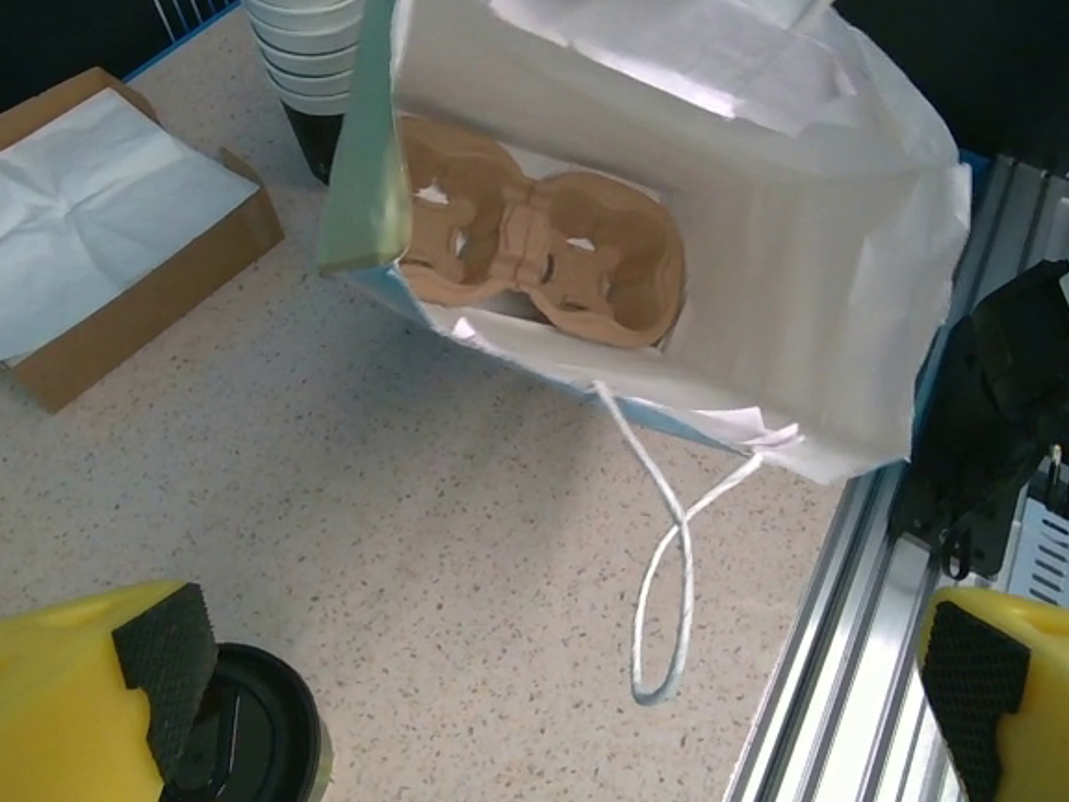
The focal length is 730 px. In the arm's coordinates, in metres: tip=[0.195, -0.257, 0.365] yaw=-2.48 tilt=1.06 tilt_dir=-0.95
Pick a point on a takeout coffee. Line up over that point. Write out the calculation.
Takeout coffee: pixel (253, 737)
Going straight down, the gripper lands at: (509, 779)
Offset right in the picture ≈ -0.106 m
Offset up in the picture ≈ 0.006 m
Picture right, in the arm's axes = (cos(yaw), sin(yaw)) = (cos(-2.48), sin(-2.48)) = (-0.789, -0.614)
Picture up, in the arm's axes = (-sin(yaw), cos(yaw)) = (0.614, -0.789)
Move = offset right × picture right + offset up × picture up = -0.106 × (-0.789, -0.614) + 0.006 × (0.614, -0.789) = (0.087, 0.060) m
Goal = tip + move = (0.195, -0.257) + (0.087, 0.060) = (0.282, -0.197) m
Length of the move = √(0.087² + 0.060²) = 0.106 m
Lined up already (within 0.02 m)? 0.106 ≥ 0.02, so no
